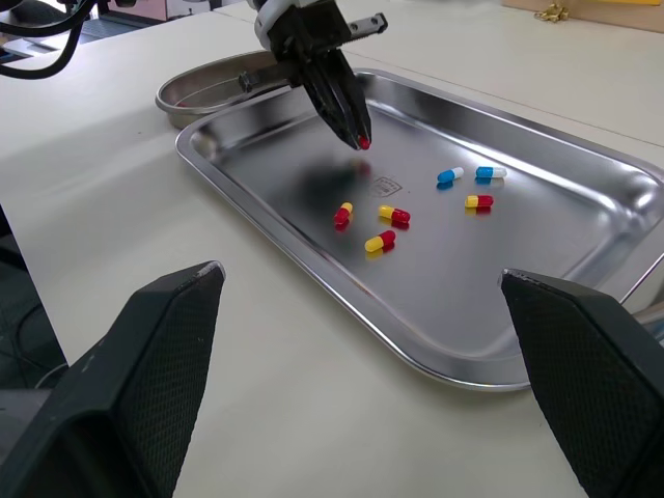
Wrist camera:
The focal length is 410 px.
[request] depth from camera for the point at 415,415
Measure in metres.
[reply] 0.166m
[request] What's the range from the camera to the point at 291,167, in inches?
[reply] 12.2in
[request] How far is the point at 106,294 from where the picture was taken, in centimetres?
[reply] 23.3cm
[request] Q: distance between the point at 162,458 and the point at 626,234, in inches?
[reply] 10.1in
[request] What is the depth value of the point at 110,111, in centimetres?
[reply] 43.0cm
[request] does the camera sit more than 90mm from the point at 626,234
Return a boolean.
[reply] True
